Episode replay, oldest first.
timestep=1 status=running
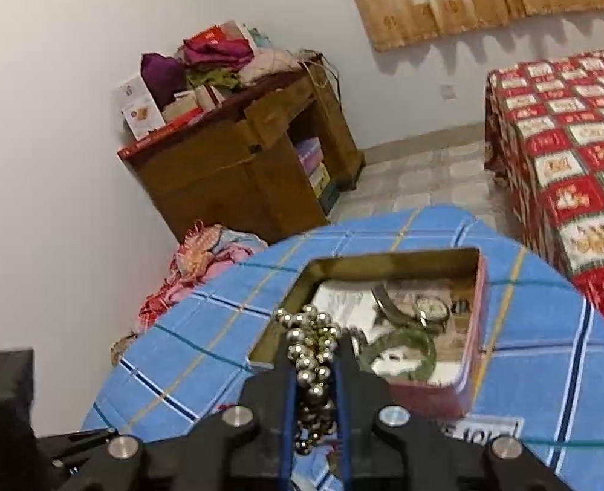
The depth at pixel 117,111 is 5 feet.
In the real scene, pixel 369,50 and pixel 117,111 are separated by 5 feet, point to point.
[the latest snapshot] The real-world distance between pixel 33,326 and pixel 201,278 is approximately 2 feet.
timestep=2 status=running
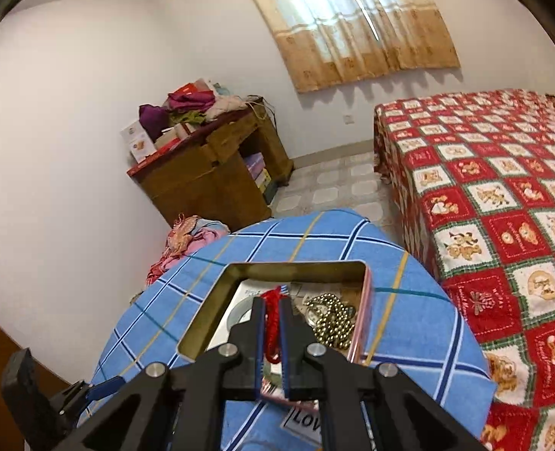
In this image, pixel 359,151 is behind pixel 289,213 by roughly 1 foot.
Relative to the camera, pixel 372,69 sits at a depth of 5 feet.
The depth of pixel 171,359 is 1 foot.
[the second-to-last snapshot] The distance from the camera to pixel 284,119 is 5 feet.
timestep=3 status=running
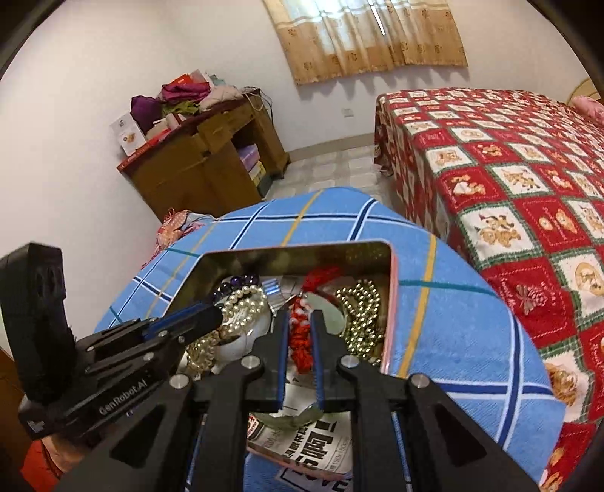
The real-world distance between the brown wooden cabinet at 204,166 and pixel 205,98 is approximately 2 feet.
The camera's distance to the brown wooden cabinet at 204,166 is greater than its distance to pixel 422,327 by 3 feet.
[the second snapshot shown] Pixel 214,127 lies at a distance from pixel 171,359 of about 4 feet.
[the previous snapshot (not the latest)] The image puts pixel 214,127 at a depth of 4 feet.
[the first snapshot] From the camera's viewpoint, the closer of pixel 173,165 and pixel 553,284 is pixel 553,284.
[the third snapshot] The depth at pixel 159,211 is 4 feet.
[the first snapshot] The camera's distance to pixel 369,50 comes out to 6 feet.
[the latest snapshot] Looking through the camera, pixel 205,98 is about 4 feet away.
